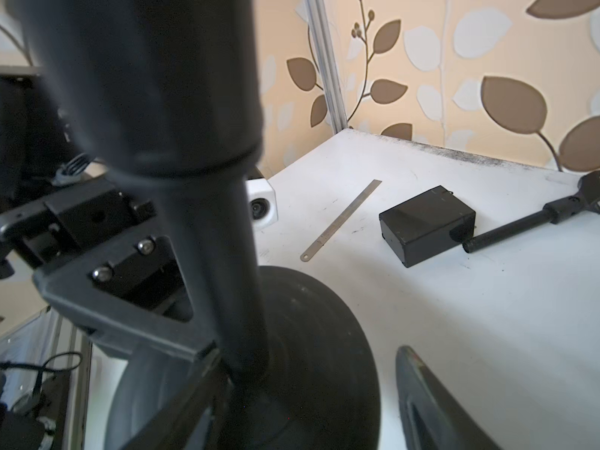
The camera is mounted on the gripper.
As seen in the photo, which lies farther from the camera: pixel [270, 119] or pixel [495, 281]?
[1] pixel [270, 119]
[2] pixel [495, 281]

1

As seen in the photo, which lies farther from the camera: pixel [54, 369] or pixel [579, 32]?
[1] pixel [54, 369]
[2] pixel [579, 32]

1

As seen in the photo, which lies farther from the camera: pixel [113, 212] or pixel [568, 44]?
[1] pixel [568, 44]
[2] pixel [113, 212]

1

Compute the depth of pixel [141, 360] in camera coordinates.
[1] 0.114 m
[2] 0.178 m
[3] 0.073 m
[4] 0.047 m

1

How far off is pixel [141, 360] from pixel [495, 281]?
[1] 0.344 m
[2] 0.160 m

1

